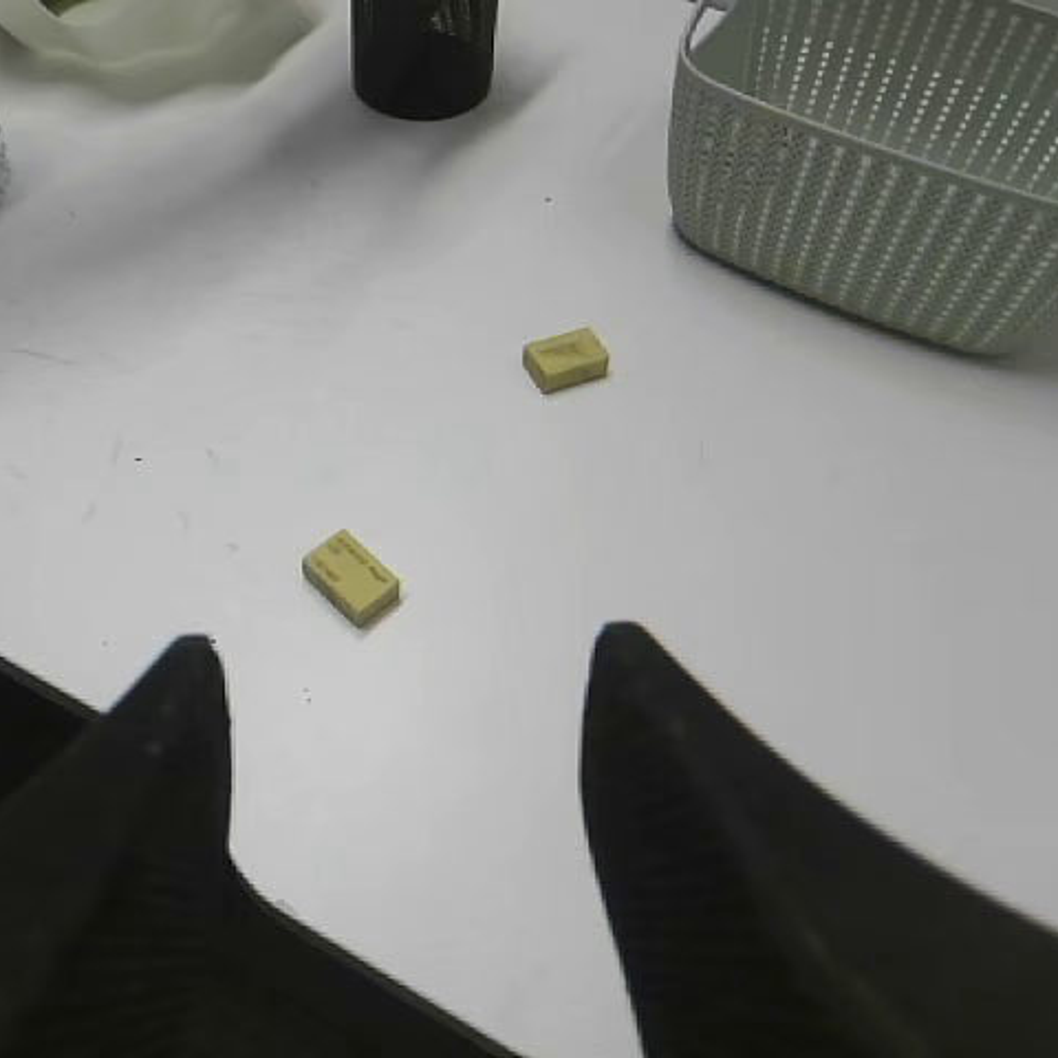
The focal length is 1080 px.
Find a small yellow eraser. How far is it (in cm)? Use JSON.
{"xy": [355, 583], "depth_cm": 38.3}
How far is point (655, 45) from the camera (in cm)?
63.9
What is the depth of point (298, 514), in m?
0.415
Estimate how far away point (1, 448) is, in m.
0.435
